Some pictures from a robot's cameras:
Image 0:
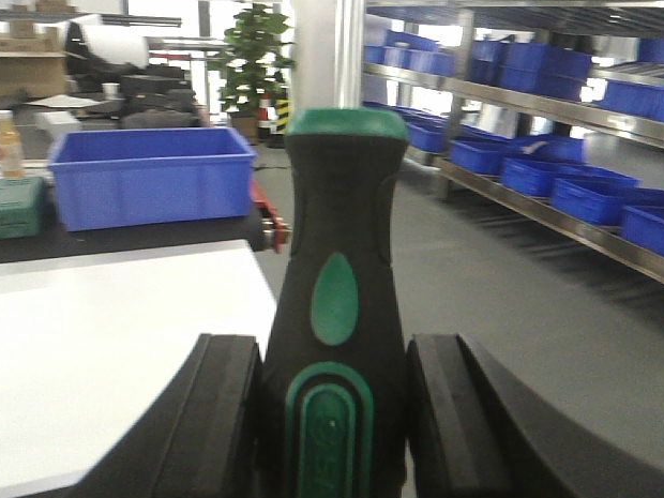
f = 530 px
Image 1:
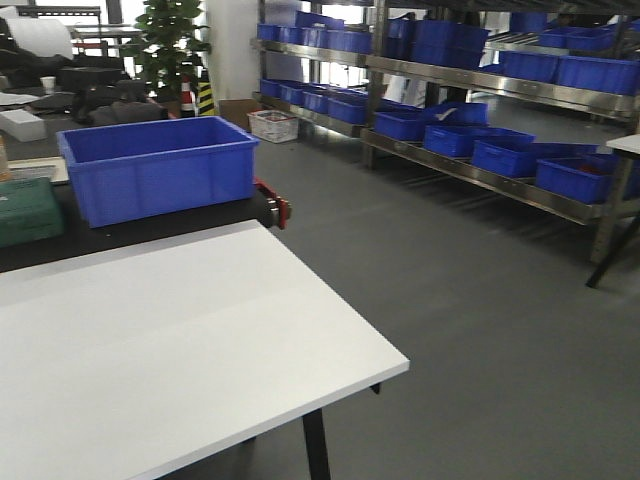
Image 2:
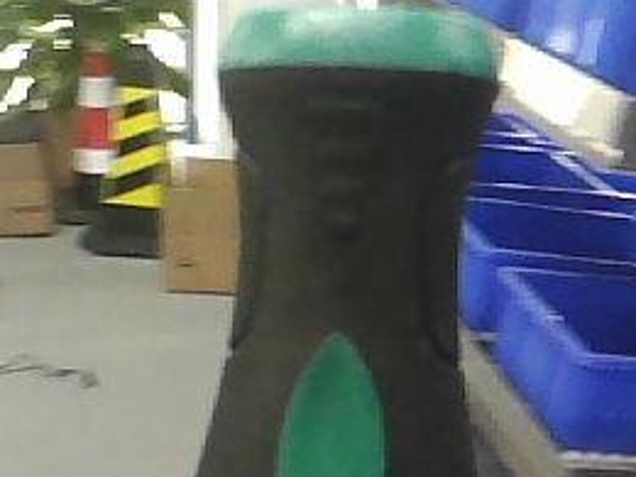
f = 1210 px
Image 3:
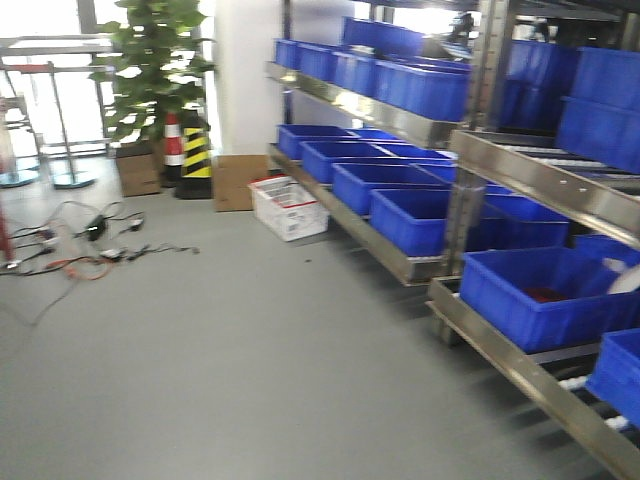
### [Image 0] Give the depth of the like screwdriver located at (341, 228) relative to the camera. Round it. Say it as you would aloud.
Ten centimetres.

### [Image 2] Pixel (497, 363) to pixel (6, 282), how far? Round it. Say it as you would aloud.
One hundred sixty-eight centimetres.

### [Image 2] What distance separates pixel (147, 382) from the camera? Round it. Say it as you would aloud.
Two hundred seventy-one centimetres.

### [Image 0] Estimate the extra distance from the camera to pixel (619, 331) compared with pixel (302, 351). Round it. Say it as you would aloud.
Two hundred twenty-eight centimetres.

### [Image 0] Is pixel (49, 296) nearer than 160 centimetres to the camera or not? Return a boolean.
True

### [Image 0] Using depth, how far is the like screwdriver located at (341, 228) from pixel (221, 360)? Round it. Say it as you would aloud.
Three centimetres.

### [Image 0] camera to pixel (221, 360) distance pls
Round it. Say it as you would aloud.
Ten centimetres.

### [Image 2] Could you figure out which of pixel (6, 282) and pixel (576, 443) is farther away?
Pixel (6, 282).

